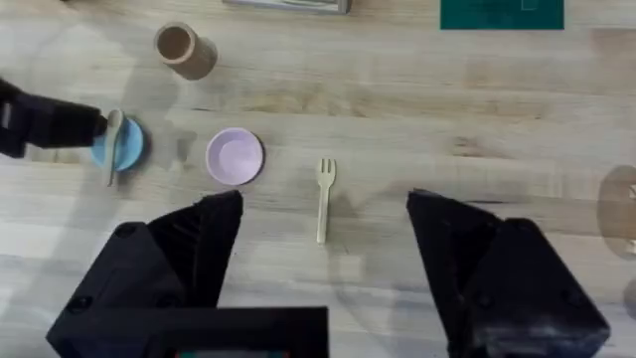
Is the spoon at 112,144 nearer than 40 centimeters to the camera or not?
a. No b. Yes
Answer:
a
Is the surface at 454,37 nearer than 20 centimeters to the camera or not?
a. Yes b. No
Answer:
b
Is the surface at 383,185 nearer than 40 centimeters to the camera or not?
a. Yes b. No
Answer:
b
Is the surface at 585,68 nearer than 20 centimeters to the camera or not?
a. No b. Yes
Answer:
a
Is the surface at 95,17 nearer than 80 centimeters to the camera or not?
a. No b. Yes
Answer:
b
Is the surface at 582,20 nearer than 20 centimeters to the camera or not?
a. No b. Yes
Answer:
a
